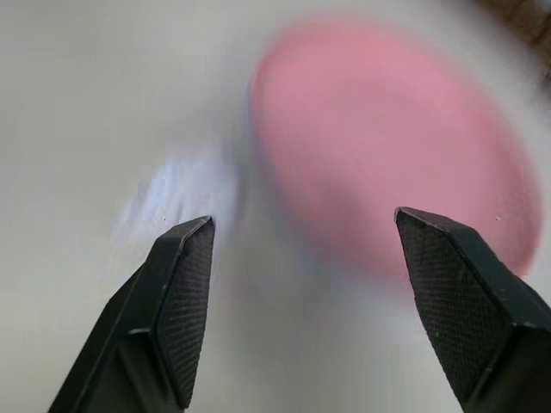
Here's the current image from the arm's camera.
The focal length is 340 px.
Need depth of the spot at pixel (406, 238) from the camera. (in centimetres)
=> That's 9.7 centimetres.
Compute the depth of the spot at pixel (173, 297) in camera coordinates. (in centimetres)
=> I'd say 6.5 centimetres.
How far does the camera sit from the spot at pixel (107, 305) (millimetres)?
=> The camera is 63 millimetres from the spot at pixel (107, 305).
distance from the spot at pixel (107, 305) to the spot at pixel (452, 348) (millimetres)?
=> approx 70 millimetres
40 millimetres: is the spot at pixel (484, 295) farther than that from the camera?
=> yes
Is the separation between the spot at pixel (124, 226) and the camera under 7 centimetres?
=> no
